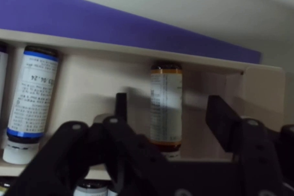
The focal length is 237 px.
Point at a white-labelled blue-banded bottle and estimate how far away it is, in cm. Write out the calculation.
Position in the image: (33, 95)
Edges: (17, 164), (44, 48)
Apparent size = sqrt((44 - 17)**2 + (164 - 48)**2) = 119 px
True size ~ 8.1 cm
Depth = focal length * true size / apparent size = 237 * 8.1 / 119 = 16.1 cm
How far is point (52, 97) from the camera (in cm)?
18.1
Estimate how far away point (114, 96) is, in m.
0.190
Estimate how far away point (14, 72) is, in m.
0.173
